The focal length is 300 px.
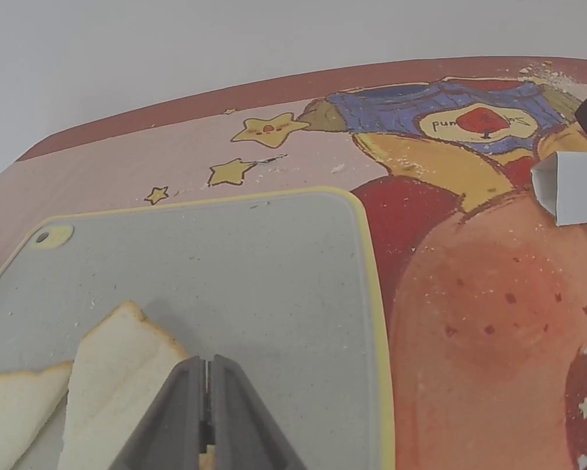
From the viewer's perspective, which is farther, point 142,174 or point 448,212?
point 142,174

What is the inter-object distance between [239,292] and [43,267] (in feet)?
0.490

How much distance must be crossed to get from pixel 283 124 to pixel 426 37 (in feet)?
0.748

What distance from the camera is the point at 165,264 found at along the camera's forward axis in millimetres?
153

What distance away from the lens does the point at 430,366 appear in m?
0.105

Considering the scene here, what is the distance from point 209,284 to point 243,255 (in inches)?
0.91

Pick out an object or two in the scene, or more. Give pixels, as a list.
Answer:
- white holder (583, 186)

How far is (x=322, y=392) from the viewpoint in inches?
3.95

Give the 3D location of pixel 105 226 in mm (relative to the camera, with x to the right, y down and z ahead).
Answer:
(-132, -4, 187)

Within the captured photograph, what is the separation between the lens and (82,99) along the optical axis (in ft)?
1.320

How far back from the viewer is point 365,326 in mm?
116

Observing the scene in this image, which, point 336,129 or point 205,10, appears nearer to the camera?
point 336,129

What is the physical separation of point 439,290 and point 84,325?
6.58 inches

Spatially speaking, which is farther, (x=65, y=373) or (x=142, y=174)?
(x=142, y=174)

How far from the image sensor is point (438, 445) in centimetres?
8.5

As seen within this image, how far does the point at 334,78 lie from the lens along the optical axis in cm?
33.2

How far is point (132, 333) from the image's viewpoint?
10.2 centimetres

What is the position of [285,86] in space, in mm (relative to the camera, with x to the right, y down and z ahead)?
(-3, -175, 338)
